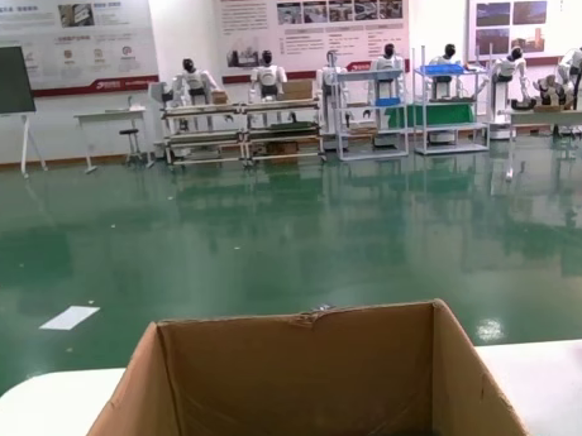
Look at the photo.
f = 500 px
In camera coordinates, pixel (120, 405) has a depth of 33 centimetres.
The Euclidean distance from the box near (303, 372) to pixel (249, 15) measures 698 centimetres.
Along the camera's viewing axis, the box near (303, 372) is 42 centimetres out.
